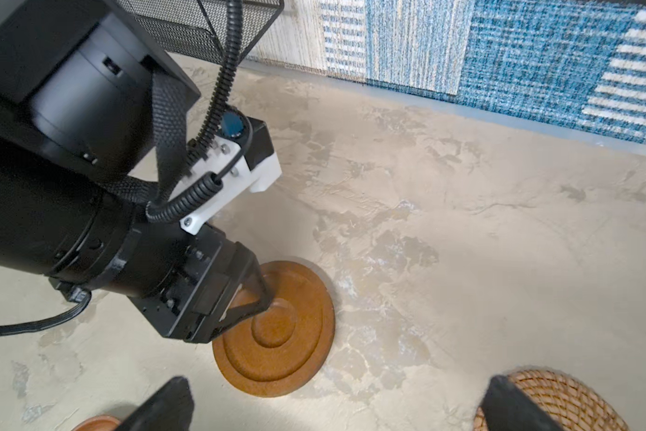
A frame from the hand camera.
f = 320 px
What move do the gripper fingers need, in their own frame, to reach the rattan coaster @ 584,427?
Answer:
7 inches to the right, then 5 inches down, then 3 inches forward
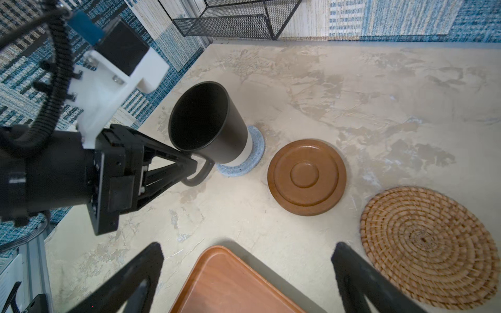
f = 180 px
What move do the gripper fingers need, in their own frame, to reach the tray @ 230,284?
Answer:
1 inch to the left, then 6 inches down, then 3 inches forward
